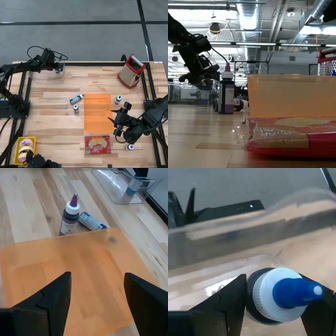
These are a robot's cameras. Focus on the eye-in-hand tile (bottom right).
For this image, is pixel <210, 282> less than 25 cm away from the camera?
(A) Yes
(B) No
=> A
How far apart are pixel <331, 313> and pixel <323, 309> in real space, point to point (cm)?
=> 0.6 cm
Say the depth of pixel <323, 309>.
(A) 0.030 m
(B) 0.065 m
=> B
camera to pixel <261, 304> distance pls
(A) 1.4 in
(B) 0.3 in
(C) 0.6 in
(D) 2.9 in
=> D
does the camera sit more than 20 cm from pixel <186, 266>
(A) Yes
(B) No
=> B
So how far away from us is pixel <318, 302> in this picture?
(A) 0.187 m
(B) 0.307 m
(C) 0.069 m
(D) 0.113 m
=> C
